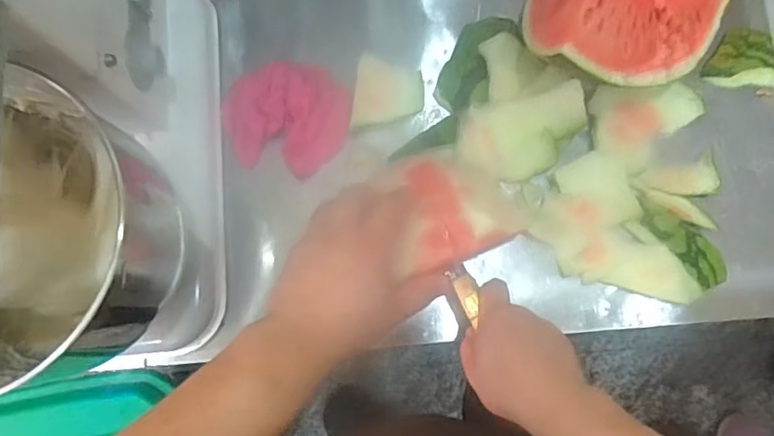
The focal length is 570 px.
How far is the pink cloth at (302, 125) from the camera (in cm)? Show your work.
Endpoints: (222, 120), (349, 120)
Real span ~ 13.6 cm
Span in the image = 349 - 222 = 127 px
Depth = focal length * real span / span in the image = 570 * 13.6 / 127 = 61.0 cm
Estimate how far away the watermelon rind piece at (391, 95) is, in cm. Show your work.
Endpoints: (367, 52), (367, 126)
Real span ~ 8.0 cm
Span in the image = 126 - 52 = 74 px
Depth = focal length * real span / span in the image = 570 * 8.0 / 74 = 61.6 cm
